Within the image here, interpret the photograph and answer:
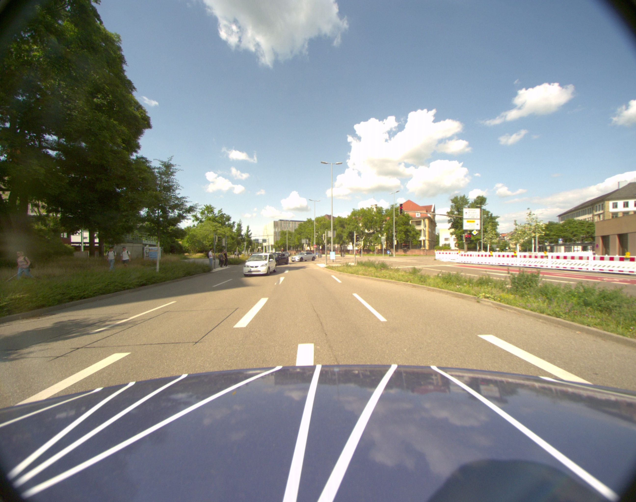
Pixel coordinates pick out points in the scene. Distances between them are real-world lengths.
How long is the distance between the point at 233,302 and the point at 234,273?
1089 cm

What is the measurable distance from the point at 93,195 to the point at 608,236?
45.6m

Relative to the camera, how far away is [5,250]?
18.0 m

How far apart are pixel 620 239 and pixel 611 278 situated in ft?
63.2

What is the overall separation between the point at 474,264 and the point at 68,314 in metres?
27.9

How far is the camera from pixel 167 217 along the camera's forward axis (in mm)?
12051

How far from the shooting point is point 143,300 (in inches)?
329

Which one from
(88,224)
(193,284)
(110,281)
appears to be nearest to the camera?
(110,281)

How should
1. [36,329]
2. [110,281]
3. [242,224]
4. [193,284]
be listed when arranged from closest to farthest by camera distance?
1. [36,329]
2. [110,281]
3. [193,284]
4. [242,224]

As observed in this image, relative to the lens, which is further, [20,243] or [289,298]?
[20,243]

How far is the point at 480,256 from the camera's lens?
72.1 feet

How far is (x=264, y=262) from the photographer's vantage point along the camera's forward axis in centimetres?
1472

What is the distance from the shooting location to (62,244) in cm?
2544

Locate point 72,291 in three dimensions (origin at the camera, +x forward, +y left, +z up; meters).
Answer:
(7.55, 8.34, -1.29)

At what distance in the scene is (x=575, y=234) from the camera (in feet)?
257

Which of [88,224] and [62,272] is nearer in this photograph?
[62,272]

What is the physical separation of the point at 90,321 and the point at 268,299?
4715 millimetres

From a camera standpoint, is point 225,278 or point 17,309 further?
point 225,278

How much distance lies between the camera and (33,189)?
1206 cm

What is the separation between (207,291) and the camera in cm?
991

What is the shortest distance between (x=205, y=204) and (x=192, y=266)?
5789 centimetres

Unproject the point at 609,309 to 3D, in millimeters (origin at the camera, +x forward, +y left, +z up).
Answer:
(4663, -6052, -1173)

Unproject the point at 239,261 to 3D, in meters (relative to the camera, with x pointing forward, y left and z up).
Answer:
(28.07, 10.00, -0.99)
